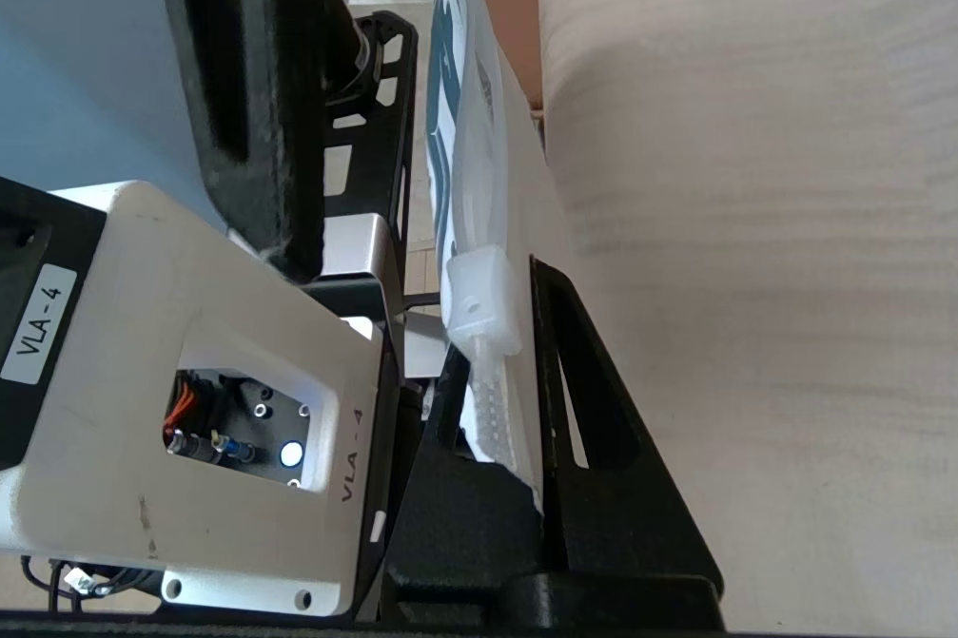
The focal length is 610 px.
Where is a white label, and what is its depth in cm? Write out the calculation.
Pixel: (54, 284)
Edges: (18, 381), (60, 267)
Apparent size = sqrt((60 - 18)^2 + (381 - 267)^2) = 121 px
Actual size ≈ 4.0 cm
Depth = focal length * actual size / apparent size = 610 * 4.0 / 121 = 20.2 cm
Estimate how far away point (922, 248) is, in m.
0.195
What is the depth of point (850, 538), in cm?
16.6
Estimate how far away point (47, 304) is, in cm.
20.2
